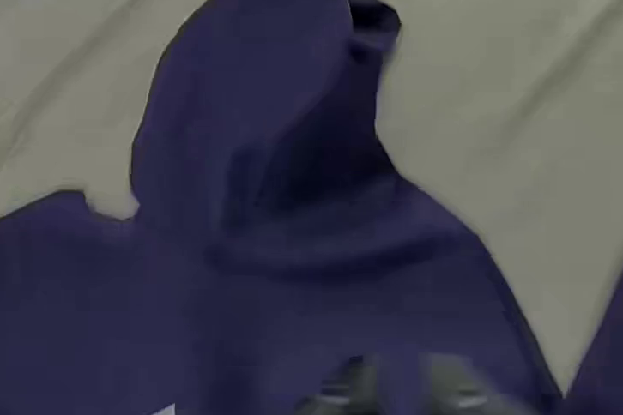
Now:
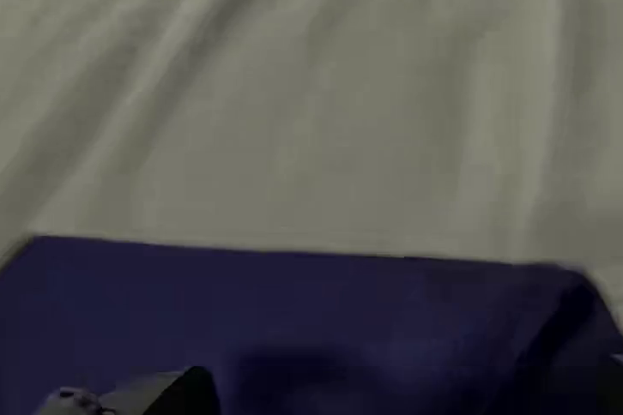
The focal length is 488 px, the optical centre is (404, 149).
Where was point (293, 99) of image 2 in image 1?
out of view
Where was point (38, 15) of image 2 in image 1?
out of view
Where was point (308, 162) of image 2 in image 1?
out of view
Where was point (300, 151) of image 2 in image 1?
out of view
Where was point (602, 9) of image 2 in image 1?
out of view
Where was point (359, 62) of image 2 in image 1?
out of view
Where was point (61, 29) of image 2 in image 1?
out of view
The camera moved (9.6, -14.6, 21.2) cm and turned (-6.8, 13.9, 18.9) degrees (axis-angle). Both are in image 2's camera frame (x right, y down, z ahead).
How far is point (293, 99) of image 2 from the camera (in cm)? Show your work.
Same point in image 1: out of view, so can't triangulate
Estimated depth ≈ 16.4 cm
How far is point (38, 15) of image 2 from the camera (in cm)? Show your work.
Same point in image 1: out of view, so can't triangulate
Estimated depth ≈ 18.3 cm
